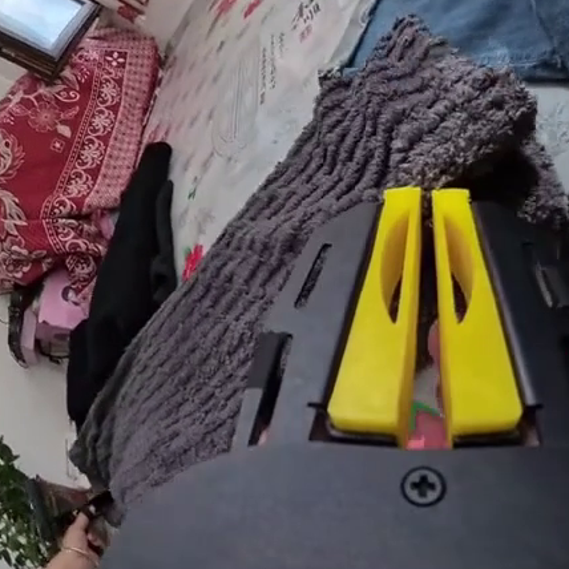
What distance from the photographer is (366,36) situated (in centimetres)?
34.0

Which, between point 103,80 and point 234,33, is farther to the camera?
point 103,80

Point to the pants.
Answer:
(355, 198)

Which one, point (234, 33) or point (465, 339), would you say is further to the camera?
point (234, 33)

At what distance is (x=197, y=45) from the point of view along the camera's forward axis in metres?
1.04

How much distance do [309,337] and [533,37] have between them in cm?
25.3

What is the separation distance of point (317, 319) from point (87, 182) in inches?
51.01

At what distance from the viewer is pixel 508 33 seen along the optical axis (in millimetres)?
194

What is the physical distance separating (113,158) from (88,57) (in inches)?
18.79

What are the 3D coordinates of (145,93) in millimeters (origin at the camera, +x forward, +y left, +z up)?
(1347, 586, 690)

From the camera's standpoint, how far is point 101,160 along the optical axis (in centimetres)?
120.1

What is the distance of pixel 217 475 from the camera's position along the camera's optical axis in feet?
0.20

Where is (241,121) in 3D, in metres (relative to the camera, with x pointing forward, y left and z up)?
(0.574, 0.080, 0.251)

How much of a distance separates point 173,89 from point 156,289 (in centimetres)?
77.2

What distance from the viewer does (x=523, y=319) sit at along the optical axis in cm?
6.7

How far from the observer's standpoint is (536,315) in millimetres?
66

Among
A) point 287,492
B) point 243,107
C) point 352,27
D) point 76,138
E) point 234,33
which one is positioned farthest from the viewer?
point 76,138

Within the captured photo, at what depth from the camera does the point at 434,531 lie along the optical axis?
45 millimetres
